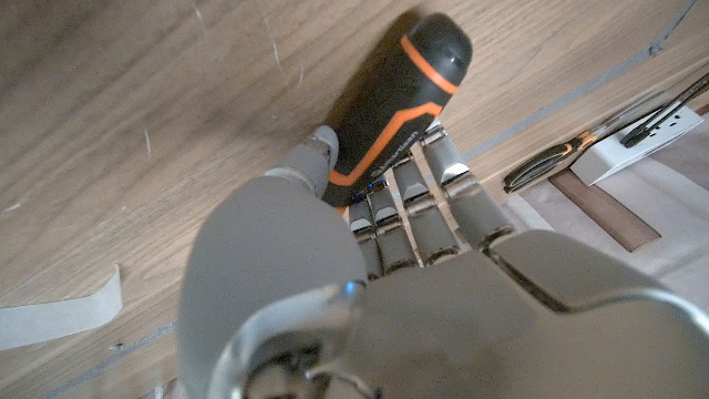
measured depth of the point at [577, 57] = 14.2 cm
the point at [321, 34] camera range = 8.3 cm
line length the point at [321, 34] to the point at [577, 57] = 15.5 cm
